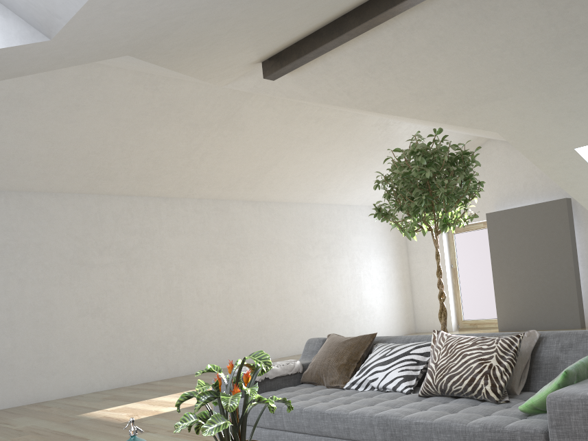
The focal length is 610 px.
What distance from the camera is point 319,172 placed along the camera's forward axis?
10623mm

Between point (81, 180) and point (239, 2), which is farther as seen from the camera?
point (81, 180)

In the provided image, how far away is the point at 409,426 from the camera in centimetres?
261

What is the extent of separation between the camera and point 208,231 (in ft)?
33.1

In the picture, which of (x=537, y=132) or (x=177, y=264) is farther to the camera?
(x=177, y=264)

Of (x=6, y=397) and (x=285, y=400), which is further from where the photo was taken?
(x=6, y=397)

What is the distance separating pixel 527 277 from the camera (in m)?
10.6

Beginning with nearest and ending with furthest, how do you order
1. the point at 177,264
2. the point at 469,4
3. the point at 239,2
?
the point at 239,2 → the point at 469,4 → the point at 177,264

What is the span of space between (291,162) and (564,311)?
5.29 m

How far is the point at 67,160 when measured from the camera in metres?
8.14

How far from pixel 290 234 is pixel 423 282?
345cm

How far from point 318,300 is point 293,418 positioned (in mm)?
8125

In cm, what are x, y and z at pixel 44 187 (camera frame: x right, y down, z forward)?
(-329, -42, 851)

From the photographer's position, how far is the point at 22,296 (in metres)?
8.18

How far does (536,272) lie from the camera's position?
1046 centimetres

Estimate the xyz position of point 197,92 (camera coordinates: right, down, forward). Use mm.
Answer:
(-1158, -1551, 7762)

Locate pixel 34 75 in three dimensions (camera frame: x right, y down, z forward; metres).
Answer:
(-2.66, -1.48, 6.73)

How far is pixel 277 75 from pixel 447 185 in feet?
12.0

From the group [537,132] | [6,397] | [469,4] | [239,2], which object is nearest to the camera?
[239,2]

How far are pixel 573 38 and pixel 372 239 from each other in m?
7.23

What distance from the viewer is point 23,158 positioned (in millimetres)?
7854

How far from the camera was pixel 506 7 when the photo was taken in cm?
555

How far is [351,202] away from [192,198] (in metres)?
3.52
